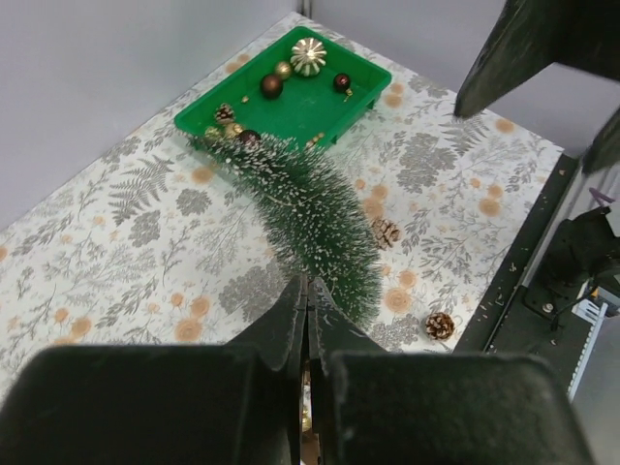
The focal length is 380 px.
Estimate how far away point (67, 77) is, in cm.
57.6
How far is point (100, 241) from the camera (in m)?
0.627
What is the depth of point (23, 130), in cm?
56.6
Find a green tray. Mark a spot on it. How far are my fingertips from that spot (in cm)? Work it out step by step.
Where the fingertips would meet: at (306, 285), depth ~ 14.9 cm
Green tray: at (308, 108), depth ~ 78.1 cm
Ahead = object depth - fingertip depth = 78.1 - 14.9 = 63.2 cm
Right of the fingertips ~ -0.4 cm
Down from the fingertips ~ -28.2 cm
Total distance = sqrt(ahead**2 + right**2 + down**2) = sqrt(63.2**2 + (-0.4)**2 + (-28.2)**2) = 69.2 cm
